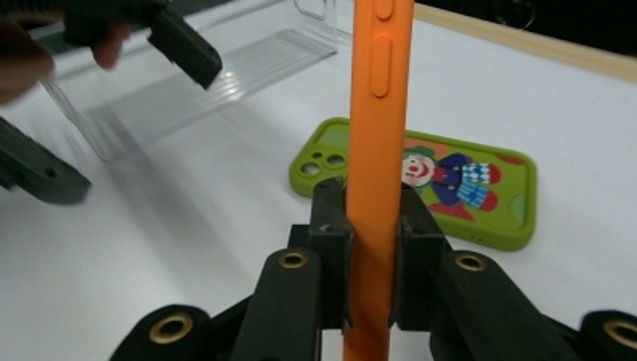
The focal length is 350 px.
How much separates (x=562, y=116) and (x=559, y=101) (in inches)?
0.82

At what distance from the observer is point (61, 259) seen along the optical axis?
215 millimetres

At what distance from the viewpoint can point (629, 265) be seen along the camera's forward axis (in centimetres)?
17.5

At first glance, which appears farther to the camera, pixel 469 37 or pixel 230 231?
pixel 469 37

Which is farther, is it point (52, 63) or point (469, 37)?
point (469, 37)

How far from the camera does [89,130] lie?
0.284 meters

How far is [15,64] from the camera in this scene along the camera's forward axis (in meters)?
0.180

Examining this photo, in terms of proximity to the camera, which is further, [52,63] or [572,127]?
[572,127]

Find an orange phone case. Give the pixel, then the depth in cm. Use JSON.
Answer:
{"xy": [376, 132], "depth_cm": 7.1}

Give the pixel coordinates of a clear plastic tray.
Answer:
(183, 79)

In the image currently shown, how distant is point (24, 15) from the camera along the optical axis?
0.525ft

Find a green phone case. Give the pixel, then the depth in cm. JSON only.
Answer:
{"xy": [459, 183], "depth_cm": 21.1}

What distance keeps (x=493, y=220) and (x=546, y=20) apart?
1.501 m

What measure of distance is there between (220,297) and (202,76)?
0.123 metres

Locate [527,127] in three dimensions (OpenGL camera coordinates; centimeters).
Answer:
(15.8, 4.0, -25.9)

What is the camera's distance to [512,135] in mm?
254

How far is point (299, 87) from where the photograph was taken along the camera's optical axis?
331 millimetres

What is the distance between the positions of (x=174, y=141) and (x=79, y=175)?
6.43 inches

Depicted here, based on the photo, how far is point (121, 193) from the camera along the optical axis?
9.85 inches

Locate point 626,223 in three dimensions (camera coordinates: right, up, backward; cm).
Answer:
(17.5, -2.5, -19.2)
